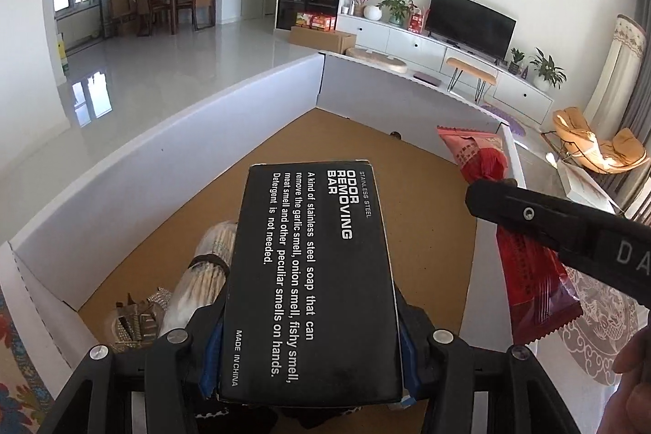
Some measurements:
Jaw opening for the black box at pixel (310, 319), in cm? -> 5.7 centimeters
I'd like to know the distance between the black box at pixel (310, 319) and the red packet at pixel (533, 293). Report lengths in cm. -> 10.2 centimeters
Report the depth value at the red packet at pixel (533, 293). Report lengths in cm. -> 9.3 centimeters
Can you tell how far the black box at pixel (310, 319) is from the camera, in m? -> 0.085 meters
